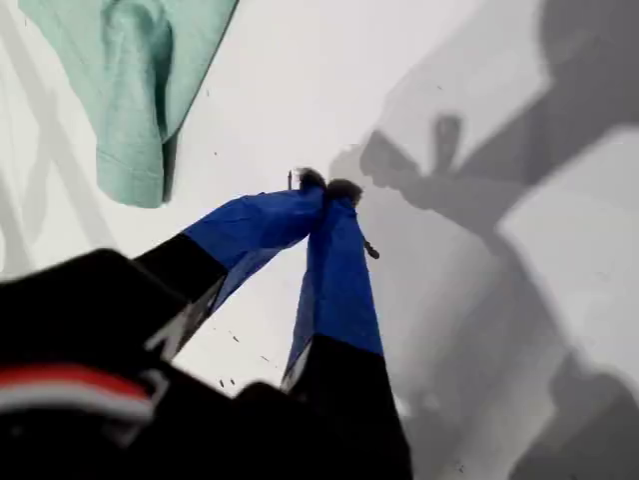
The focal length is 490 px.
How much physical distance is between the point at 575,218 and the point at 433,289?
0.167 ft

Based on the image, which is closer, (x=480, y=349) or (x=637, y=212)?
(x=637, y=212)

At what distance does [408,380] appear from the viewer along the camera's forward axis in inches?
7.17

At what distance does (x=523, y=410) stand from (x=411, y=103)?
0.103 meters

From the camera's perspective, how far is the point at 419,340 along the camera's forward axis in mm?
175

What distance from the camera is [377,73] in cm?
16.6

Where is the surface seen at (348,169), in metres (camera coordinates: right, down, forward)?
(0.012, -0.026, 0.180)

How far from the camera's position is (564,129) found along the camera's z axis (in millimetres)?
131

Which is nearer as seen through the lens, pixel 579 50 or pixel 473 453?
pixel 579 50

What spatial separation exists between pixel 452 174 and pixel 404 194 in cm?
1.9

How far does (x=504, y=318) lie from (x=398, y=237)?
0.044 m

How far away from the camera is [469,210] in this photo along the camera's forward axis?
153mm

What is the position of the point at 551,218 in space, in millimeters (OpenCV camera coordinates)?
(65, -6, 137)

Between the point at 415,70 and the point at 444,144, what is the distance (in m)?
0.025

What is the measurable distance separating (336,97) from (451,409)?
11.8cm

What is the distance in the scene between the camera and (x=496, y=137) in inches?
5.62

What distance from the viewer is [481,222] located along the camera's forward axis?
151mm

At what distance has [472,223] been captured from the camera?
0.503 feet

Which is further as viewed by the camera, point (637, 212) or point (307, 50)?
point (307, 50)

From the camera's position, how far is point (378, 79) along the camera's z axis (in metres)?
0.166

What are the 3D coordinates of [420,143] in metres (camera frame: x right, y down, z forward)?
(0.034, -0.031, 0.159)
